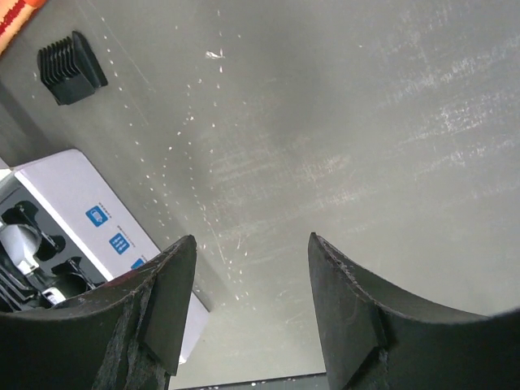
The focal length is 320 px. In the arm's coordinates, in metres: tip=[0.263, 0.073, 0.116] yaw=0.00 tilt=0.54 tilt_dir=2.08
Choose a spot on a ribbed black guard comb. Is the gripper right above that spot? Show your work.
Ribbed black guard comb: at (71, 72)
Going straight down, the gripper lands at: (292, 172)
Offset right in the image ≈ -0.171 m
Offset up in the image ≈ 0.068 m
Image right, in the arm's axes = (cos(yaw), sin(yaw)) = (cos(0.00), sin(0.00)) = (1.000, 0.000)
Image up, in the arm's axes = (-sin(yaw), cos(yaw)) = (0.000, 1.000)
Move = offset right × image right + offset up × image up = -0.171 × (1.000, 0.000) + 0.068 × (0.000, 1.000) = (-0.171, 0.068) m
New position = tip + move = (0.263, 0.073) + (-0.171, 0.068) = (0.092, 0.141) m
Length of the move = √((-0.171)² + 0.068²) = 0.184 m
Lined up (within 0.02 m)? 0.184 ≥ 0.02, so no
